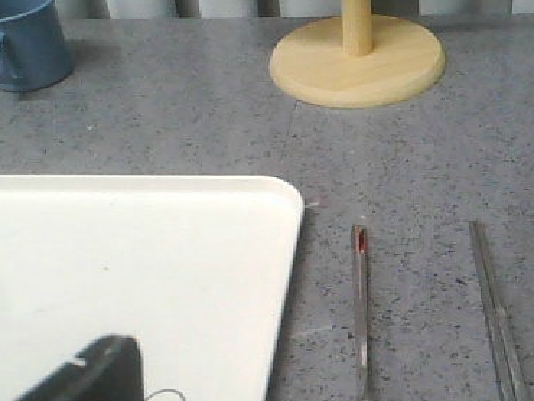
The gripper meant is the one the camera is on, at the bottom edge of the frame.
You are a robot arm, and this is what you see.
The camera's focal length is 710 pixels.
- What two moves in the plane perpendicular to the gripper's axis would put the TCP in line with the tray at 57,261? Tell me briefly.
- The gripper should go 18.5 cm left and 12.1 cm down.
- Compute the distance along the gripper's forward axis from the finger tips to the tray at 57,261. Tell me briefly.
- I'd say 28.4 cm.
